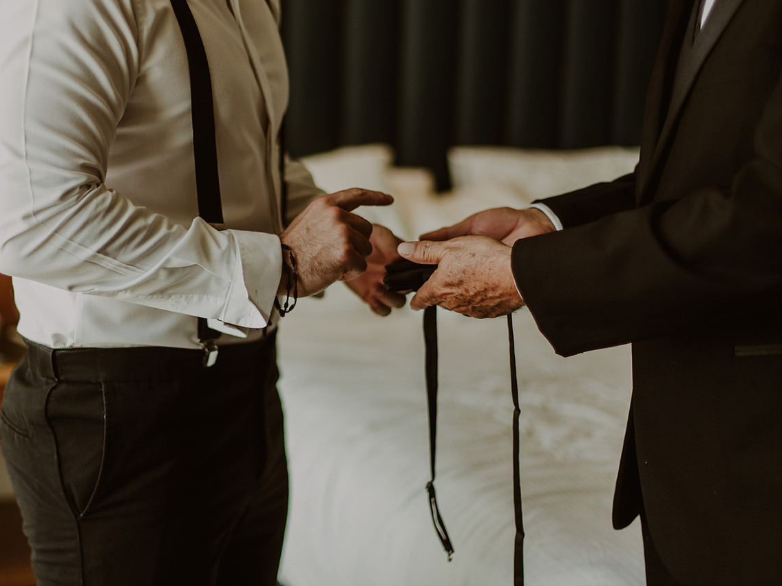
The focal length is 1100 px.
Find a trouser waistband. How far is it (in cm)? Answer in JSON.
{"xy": [142, 362], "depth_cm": 130.0}
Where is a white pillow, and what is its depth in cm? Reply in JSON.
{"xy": [539, 167], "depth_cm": 318.7}
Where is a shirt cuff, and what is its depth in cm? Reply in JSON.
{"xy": [252, 283], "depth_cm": 126.5}
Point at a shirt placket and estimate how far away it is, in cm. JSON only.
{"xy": [265, 96], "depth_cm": 142.3}
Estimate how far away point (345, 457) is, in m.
1.85
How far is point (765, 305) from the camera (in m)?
1.18
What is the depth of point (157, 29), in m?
1.27
